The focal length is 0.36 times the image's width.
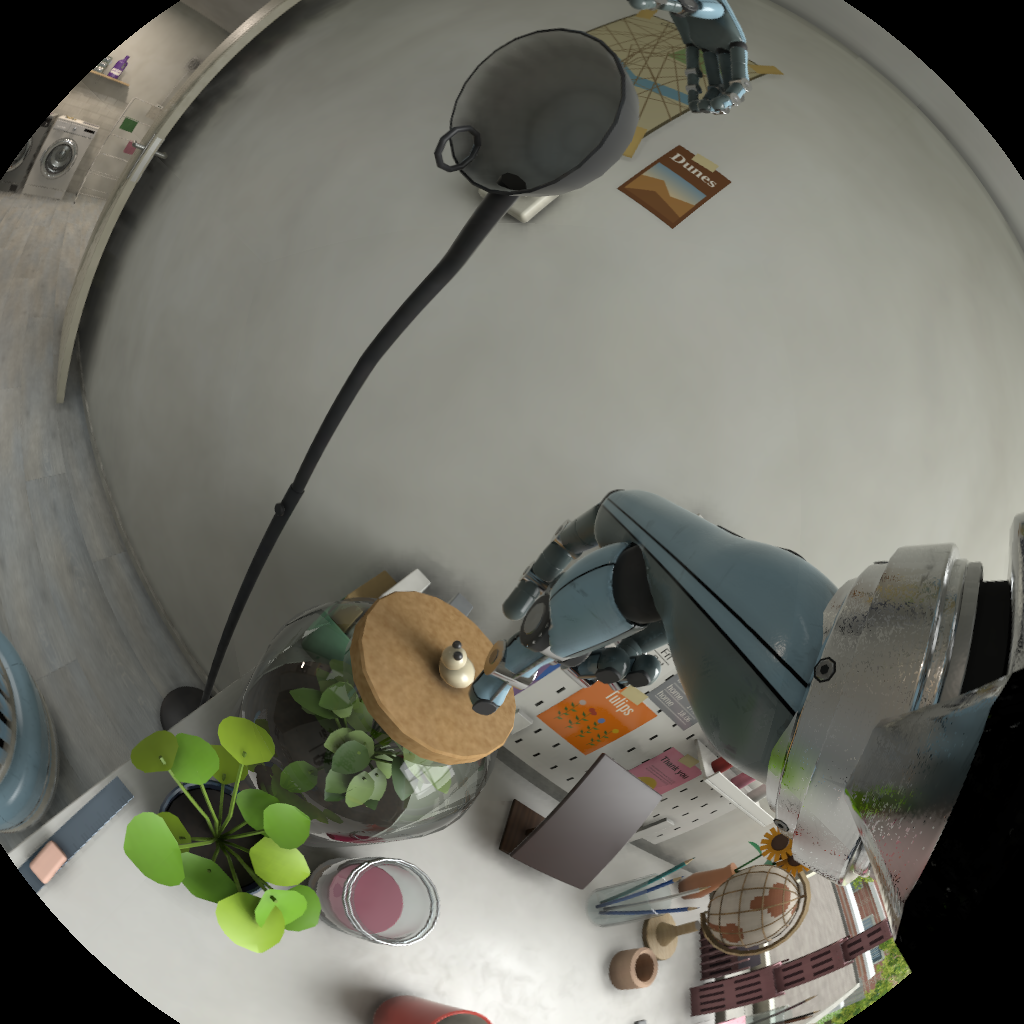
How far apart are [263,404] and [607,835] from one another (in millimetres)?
838

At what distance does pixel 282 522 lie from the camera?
35.3 centimetres

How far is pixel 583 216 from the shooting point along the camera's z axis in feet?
1.125

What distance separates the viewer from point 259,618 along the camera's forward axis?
0.597m

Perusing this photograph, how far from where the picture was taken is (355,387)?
0.269 m

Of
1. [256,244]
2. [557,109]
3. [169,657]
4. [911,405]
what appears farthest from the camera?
[169,657]

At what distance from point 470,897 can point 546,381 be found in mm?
645

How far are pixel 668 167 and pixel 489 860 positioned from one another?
3.120 ft

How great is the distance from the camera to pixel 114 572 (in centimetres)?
66.3

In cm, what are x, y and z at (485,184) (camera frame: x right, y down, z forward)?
(-1.3, -15.6, 12.6)

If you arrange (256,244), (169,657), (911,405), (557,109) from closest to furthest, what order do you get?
(557,109) < (911,405) < (256,244) < (169,657)

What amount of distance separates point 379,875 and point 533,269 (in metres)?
0.676

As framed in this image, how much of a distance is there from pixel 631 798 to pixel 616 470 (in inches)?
17.67

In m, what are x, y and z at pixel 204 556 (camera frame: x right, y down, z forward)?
(-0.682, 0.099, 0.612)

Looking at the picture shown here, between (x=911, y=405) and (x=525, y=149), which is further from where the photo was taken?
(x=911, y=405)

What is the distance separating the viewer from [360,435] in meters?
0.463

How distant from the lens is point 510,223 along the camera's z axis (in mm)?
363

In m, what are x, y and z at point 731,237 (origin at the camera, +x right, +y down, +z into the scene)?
(0.271, -0.339, 0.307)

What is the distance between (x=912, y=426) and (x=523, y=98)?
60.0 centimetres

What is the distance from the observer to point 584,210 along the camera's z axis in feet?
1.117

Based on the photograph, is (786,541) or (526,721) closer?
(786,541)

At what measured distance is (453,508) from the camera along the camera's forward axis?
0.454 m

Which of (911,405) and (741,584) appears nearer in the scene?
(741,584)
